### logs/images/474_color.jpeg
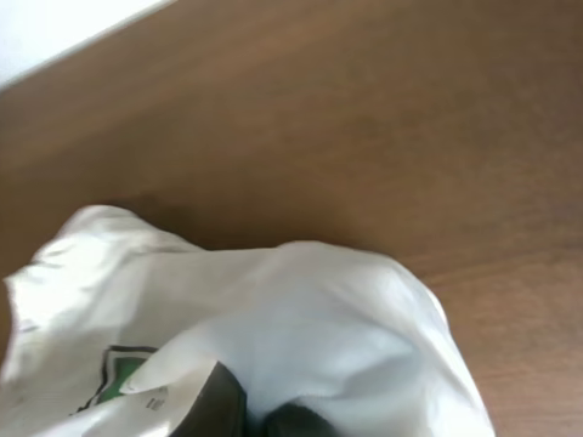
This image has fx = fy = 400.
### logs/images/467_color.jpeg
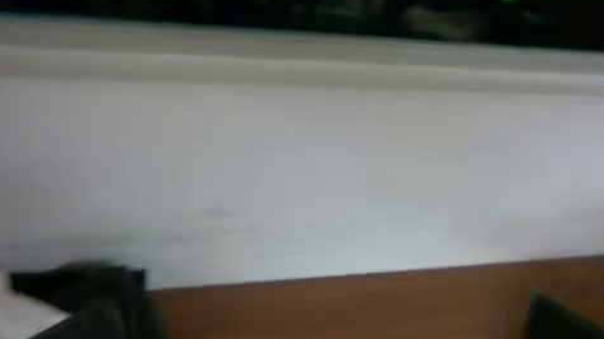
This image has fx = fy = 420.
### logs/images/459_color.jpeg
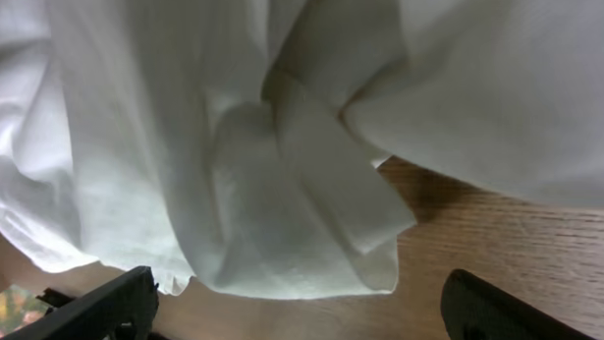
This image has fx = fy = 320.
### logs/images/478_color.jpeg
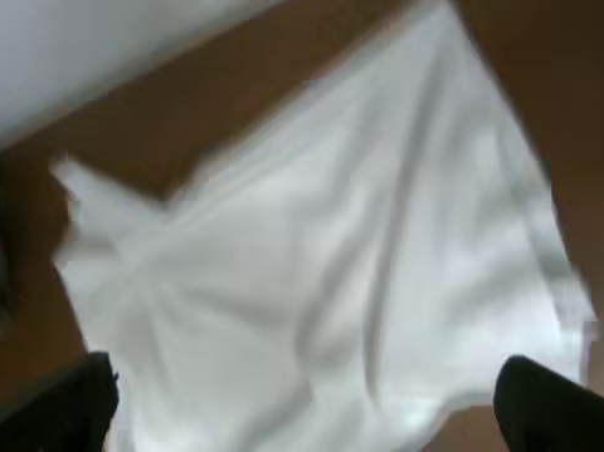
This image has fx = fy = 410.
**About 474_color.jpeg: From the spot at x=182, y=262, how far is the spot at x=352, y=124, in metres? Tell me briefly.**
Approximately 0.212 meters.

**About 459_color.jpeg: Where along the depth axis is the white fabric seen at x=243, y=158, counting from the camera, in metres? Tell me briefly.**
The depth is 0.089 meters.

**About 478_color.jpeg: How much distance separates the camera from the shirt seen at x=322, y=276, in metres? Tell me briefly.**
Approximately 0.462 meters.

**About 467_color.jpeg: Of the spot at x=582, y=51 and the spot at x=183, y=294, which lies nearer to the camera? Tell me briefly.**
Going with the spot at x=582, y=51.

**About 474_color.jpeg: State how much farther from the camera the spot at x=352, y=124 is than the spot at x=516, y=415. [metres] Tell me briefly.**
Around 0.091 meters, I think.

